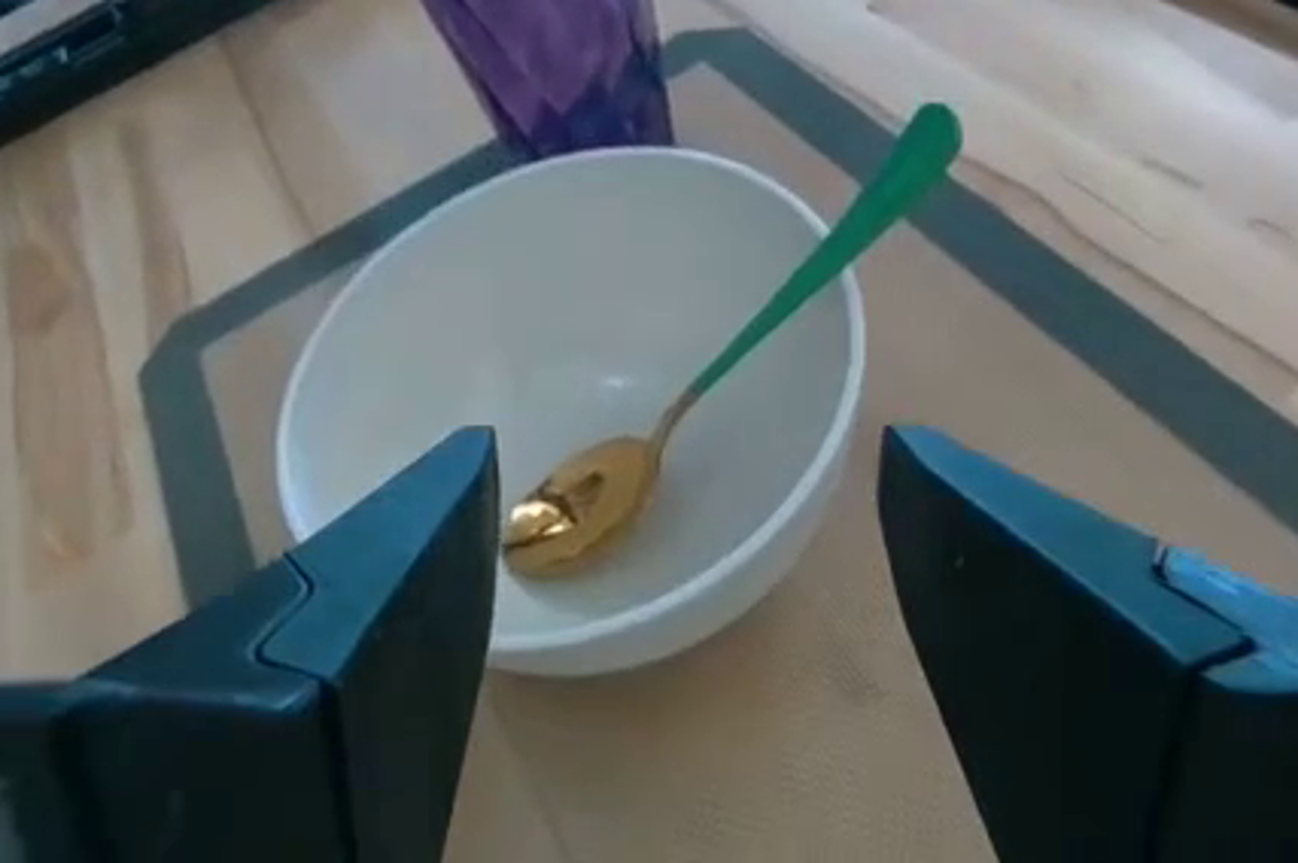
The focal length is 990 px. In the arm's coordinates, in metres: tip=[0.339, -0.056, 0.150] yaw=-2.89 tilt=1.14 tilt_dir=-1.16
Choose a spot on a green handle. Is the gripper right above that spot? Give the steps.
Green handle: pixel (931, 138)
Spot straight below the gripper: (891, 851)
Gap right in the picture ≈ 0.042 m
Gap up in the picture ≈ 0.113 m
Picture right, in the arm's axes = (cos(yaw), sin(yaw)) = (cos(-2.89), sin(-2.89)) = (-0.969, -0.249)
Picture up, in the arm's axes = (-sin(yaw), cos(yaw)) = (0.249, -0.969)
Move = gap right × picture right + gap up × picture up = 0.042 × (-0.969, -0.249) + 0.113 × (0.249, -0.969) = (-0.013, -0.120) m
Target = tip + move = (0.339, -0.056) + (-0.013, -0.120) = (0.326, -0.176) m
Length of the move = √((-0.013)² + (-0.120)²) = 0.121 m
Lined up (within 0.02 m)? 0.121 ≥ 0.02, so no
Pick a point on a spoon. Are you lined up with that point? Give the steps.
Spoon: pixel (573, 515)
Spot straight below the gripper: (891, 851)
Gap right in the picture ≈ -0.068 m
Gap up in the picture ≈ 0.082 m
Picture right, in the arm's axes = (cos(yaw), sin(yaw)) = (cos(-2.89), sin(-2.89)) = (-0.969, -0.249)
Picture up, in the arm's axes = (-sin(yaw), cos(yaw)) = (0.249, -0.969)
Move = gap right × picture right + gap up × picture up = -0.068 × (-0.969, -0.249) + 0.082 × (0.249, -0.969) = (0.086, -0.063) m
Target = tip + move = (0.339, -0.056) + (0.086, -0.063) = (0.425, -0.119) m
Length of the move = √(0.086² + (-0.063)²) = 0.107 m
Lined up (within 0.02 m)? 0.107 ≥ 0.02, so no
